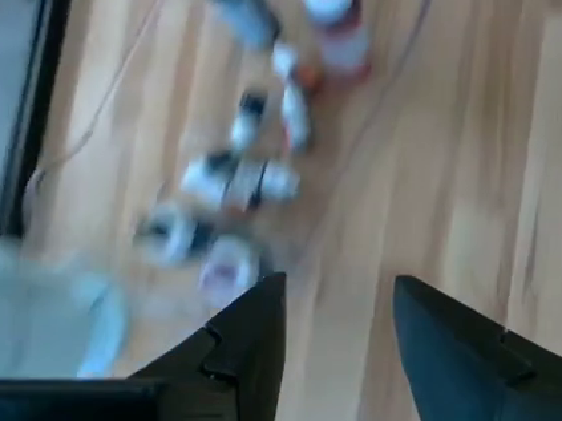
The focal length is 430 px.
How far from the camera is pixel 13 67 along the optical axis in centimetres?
41.7

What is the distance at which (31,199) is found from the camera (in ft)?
1.323

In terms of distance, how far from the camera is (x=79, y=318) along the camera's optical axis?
12.43 inches

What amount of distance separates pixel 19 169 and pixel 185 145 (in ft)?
0.522

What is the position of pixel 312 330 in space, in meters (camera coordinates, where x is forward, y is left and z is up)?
(0.310, -0.024, -0.087)

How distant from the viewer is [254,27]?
31.9 centimetres

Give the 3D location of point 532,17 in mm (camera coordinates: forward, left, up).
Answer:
(291, -176, 135)

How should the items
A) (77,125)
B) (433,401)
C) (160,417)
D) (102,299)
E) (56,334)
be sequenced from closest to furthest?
(160,417)
(433,401)
(56,334)
(102,299)
(77,125)

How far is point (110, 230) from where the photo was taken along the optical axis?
0.374m

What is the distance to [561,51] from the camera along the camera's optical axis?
282mm

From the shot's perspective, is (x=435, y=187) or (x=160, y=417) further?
(x=435, y=187)

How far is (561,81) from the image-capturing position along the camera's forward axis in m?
0.280

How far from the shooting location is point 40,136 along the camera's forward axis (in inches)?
16.00

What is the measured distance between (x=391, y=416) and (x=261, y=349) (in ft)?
0.842

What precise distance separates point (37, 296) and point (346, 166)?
0.228 meters

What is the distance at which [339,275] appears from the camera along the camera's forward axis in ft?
1.016

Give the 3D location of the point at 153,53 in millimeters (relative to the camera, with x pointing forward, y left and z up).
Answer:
(380, 109, 135)

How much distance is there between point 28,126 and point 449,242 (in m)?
0.371

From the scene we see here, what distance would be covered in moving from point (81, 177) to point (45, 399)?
1.279 ft

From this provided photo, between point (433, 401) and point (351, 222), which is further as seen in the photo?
point (351, 222)

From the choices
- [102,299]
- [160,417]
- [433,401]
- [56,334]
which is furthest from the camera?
[102,299]

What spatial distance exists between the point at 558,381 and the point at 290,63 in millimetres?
312
